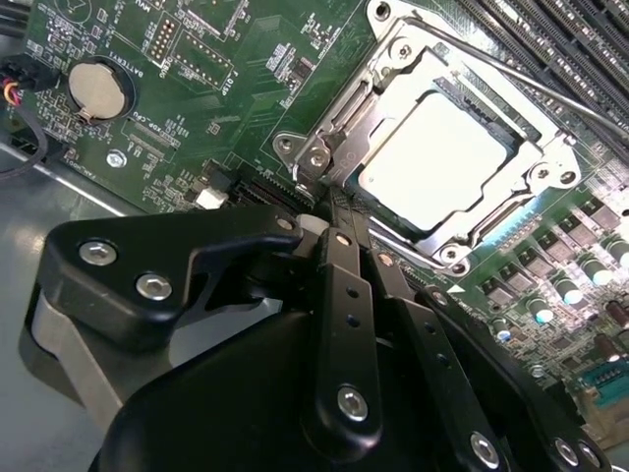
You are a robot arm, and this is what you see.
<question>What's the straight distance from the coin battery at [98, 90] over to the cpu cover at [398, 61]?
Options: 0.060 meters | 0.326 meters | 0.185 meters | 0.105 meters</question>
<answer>0.105 meters</answer>
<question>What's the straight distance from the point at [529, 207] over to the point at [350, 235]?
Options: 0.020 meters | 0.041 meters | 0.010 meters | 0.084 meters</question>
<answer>0.084 meters</answer>
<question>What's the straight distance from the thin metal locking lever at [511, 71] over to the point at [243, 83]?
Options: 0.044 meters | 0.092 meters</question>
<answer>0.092 meters</answer>
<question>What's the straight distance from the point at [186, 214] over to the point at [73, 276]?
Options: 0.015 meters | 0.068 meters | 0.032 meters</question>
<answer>0.032 meters</answer>
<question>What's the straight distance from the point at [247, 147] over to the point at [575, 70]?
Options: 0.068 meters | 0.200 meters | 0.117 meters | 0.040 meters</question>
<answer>0.117 meters</answer>
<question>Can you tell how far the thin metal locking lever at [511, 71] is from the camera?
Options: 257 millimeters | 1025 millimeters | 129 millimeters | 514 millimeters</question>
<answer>129 millimeters</answer>
